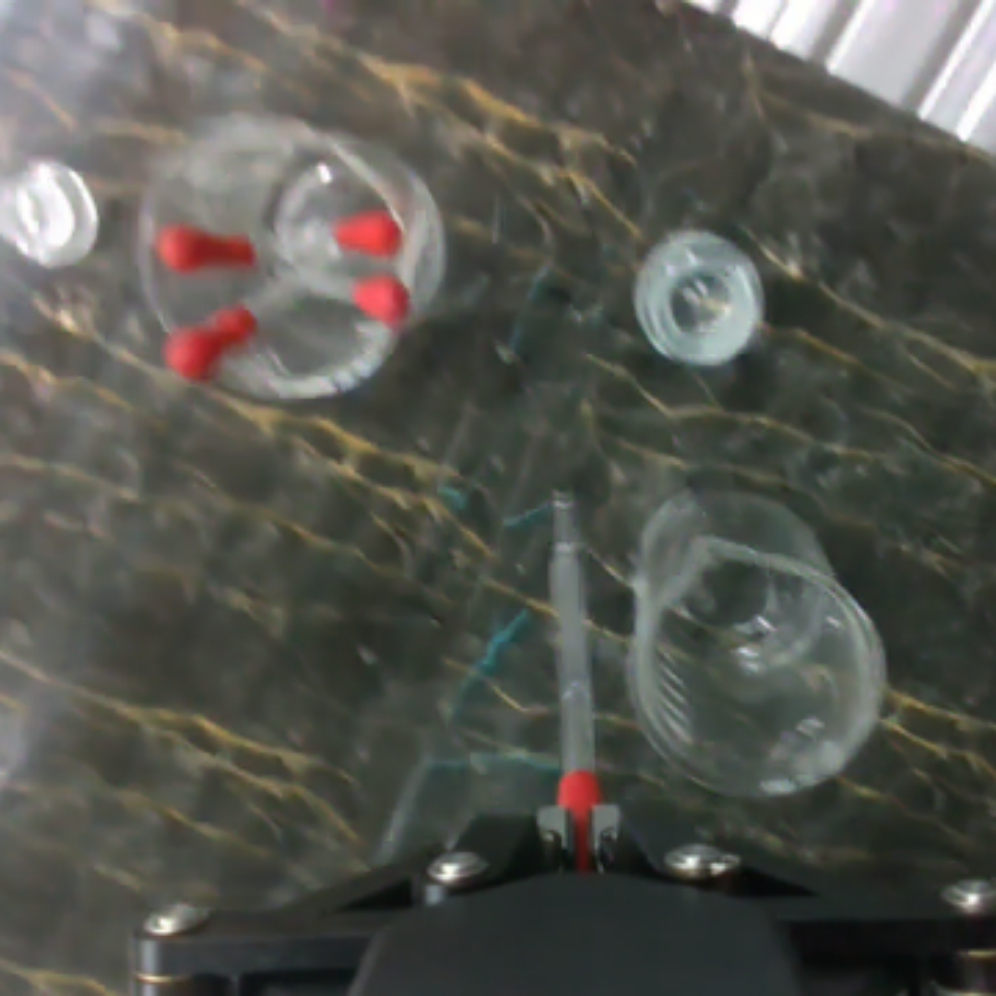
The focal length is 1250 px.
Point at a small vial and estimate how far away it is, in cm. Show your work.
Pixel: (698, 291)
Endpoints: (678, 360), (719, 240)
Span in pixels = sqrt((719 - 678)^2 + (360 - 240)^2) = 127 px
Real span: about 4.6 cm
Distance = focal length * real span / span in pixels = 1250 * 4.6 / 127 = 45.3 cm
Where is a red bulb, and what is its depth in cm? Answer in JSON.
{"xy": [366, 233], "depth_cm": 40.9}
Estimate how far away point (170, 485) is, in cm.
52.9
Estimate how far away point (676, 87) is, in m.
0.484
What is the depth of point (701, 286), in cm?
45.2
